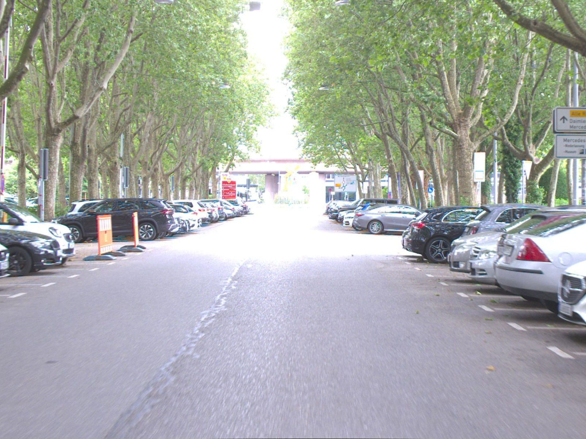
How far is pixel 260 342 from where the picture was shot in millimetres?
13118

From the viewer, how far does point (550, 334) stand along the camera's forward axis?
47.4 feet

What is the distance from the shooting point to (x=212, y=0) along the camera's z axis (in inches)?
2106

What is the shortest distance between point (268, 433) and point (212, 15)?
145 ft

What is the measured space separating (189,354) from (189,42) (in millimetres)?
44519

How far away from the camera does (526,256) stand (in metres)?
15.8

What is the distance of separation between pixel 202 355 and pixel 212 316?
12.9 ft

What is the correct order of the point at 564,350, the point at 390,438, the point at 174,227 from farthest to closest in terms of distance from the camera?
the point at 174,227 > the point at 564,350 > the point at 390,438

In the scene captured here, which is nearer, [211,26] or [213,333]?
[213,333]

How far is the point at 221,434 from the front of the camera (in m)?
7.84

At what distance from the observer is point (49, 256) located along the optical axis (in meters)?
25.3

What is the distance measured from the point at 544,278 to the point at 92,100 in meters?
46.0

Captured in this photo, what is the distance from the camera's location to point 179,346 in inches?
501

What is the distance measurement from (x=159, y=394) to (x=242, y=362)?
1932mm

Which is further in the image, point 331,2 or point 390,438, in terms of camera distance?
point 331,2

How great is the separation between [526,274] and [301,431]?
8.13 meters

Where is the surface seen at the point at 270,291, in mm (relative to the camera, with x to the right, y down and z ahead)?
(-368, 1187, 20822)

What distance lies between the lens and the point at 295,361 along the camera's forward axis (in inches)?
455

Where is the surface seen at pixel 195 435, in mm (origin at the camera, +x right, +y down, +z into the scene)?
(-609, 1345, 7878)

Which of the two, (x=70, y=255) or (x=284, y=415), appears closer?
(x=284, y=415)

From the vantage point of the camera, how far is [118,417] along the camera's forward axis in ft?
27.7

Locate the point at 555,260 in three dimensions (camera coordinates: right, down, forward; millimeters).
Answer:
(3234, 506, 15432)

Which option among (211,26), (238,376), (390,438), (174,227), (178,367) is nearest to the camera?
(390,438)
